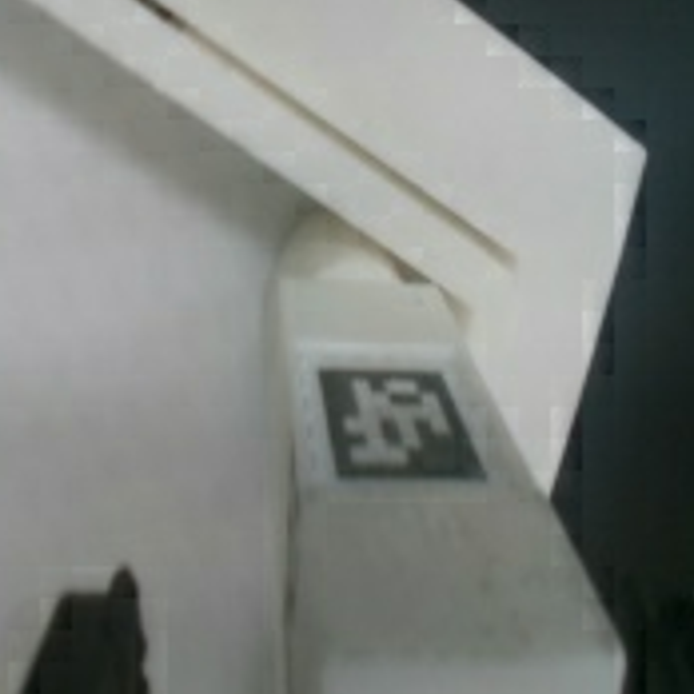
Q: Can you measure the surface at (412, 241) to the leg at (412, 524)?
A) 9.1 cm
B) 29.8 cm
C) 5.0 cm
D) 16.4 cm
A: C)
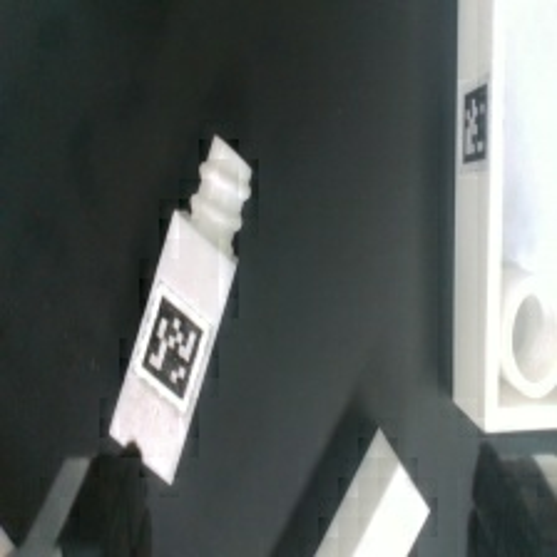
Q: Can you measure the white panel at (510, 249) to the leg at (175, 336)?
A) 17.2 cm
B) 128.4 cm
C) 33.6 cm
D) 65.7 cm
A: A)
